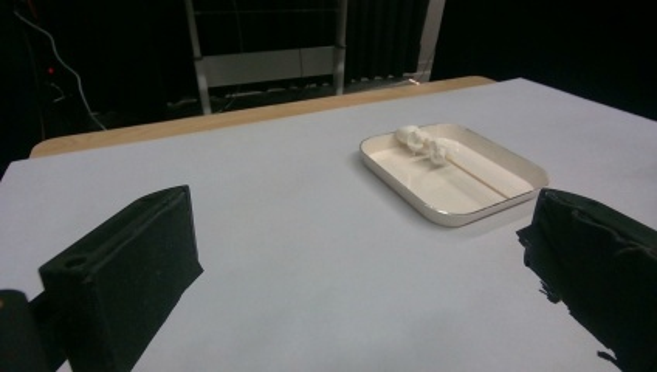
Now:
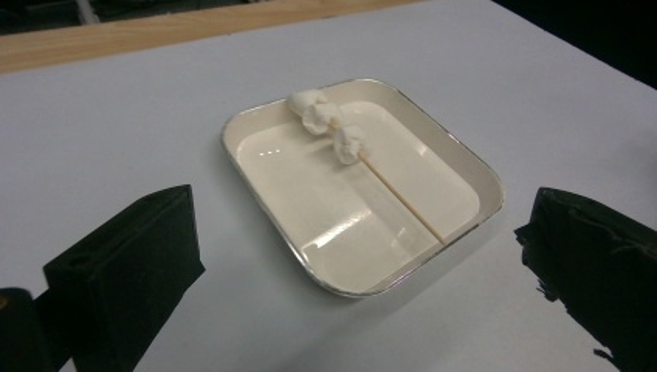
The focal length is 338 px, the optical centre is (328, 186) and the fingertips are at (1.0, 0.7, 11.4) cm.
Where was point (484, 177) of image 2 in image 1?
[533, 172]
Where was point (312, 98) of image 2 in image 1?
[412, 129]
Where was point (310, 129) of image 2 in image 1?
[411, 147]
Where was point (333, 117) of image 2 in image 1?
[427, 138]
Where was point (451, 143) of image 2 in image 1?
[509, 155]
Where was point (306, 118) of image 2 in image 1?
[409, 140]
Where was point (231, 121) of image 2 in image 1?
[365, 140]
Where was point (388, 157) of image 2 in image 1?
[465, 165]
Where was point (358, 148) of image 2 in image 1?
[445, 152]
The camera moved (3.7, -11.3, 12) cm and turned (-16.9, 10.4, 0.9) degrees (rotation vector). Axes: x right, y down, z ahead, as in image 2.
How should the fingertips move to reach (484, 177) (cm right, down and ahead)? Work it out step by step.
Same point in image 1: (533, 172)
Lens distortion: small
With the camera's turn undone = (533, 172) rotated by (16.9, -10.4, -0.9) degrees = (464, 71)
Disparity in y = 71 - 177 = -106 px
Pixels from centre = 71 - 186 = -115 px
Depth = (focal length * move down - pixels from centre * move ahead) / disparity = (338 * (-11.3) - (-115) * 12) / (-106) = (-3819.4 - (-1380)) / (-106) = -2439.4 / (-106) = 23.0 cm
Right of the camera = (x - centre x) * depth / focal length = (484 - 328) * 23.0 / 338 = 10.6 cm
Down from the camera = (y - centre y) * depth / focal length = (177 - 186) * 23.0 / 338 = -0.6 cm
From the fingertips = (right, down, depth) - fingertips = (10.6, -0.6, 23.0) - (1.0, 0.7, 11.4) = (9.6, -1.3, 11.6) cm
If I closed now, would that point be between the fingertips? no
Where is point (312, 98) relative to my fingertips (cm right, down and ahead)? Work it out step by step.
Same point in image 1: (412, 129)
Lens distortion: small
With the camera's turn undone = (412, 129) rotated by (16.9, -10.4, -0.9) degrees = (352, 20)
Disparity in y = 20 - 98 = -78 px
Pixels from centre = 20 - 186 = -166 px
Depth = (focal length * move down - pixels from centre * move ahead) / disparity = (338 * (-11.3) - (-166) * 12) / (-78) = (-3819.4 - (-1992)) / (-78) = -1827.4 / (-78) = 23.4 cm
Right of the camera = (x - centre x) * depth / focal length = (312 - 328) * 23.4 / 338 = -1.1 cm
Down from the camera = (y - centre y) * depth / focal length = (98 - 186) * 23.4 / 338 = -6.1 cm
From the fingertips = (right, down, depth) - fingertips = (-1.1, -6.1, 23.4) - (1.0, 0.7, 11.4) = (-2.1, -6.8, 12.0) cm
If I closed now, would that point be between the fingertips? no
